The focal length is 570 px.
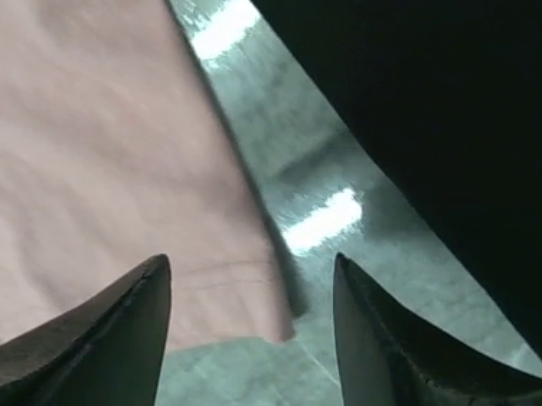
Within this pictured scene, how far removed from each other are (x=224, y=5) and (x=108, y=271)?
102 mm

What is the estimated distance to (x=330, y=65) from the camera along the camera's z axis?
0.126 meters

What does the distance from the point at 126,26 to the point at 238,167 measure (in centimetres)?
5.0

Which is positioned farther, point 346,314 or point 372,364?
point 346,314

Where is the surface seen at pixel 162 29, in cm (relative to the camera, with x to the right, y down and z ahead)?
(-2.9, -4.7, 15.2)

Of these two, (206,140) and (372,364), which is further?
(206,140)

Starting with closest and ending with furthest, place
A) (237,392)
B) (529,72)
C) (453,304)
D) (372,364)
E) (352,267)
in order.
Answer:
(372,364)
(529,72)
(352,267)
(453,304)
(237,392)

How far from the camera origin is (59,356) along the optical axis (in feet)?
0.273

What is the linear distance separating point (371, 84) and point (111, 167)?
3.58 inches

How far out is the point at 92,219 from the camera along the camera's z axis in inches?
7.48

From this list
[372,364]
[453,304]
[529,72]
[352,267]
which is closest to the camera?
[372,364]

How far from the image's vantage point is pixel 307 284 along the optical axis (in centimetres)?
17.3

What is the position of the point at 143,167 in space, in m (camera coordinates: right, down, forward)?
(-0.039, -0.011, 0.174)

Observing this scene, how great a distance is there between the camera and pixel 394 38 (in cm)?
11.9

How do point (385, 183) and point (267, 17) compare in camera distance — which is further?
point (385, 183)

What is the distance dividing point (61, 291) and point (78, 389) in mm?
140

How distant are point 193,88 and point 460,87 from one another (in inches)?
2.82

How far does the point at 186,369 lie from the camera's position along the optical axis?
0.681 feet

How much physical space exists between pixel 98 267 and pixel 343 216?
0.302 feet

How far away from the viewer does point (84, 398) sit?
0.271ft

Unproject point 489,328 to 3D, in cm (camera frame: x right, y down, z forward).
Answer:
(6.2, 3.6, 16.0)

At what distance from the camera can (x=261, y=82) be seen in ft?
0.491

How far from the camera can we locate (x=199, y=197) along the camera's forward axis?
17.2cm
